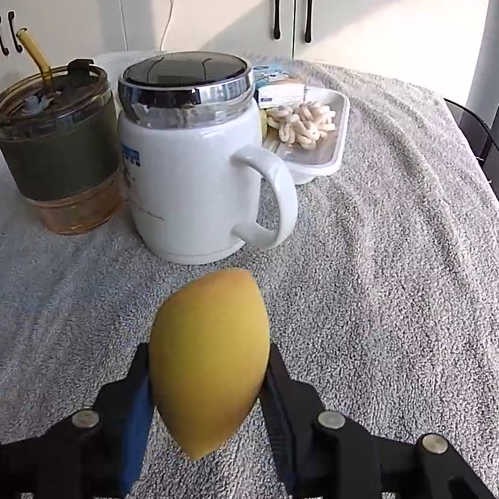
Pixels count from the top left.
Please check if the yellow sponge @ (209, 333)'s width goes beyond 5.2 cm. No
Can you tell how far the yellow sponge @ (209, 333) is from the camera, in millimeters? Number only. 96
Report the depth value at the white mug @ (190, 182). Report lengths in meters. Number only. 0.186
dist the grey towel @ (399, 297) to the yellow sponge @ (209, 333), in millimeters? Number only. 171
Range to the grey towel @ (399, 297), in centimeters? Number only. 21.0
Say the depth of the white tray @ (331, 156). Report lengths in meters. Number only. 0.266
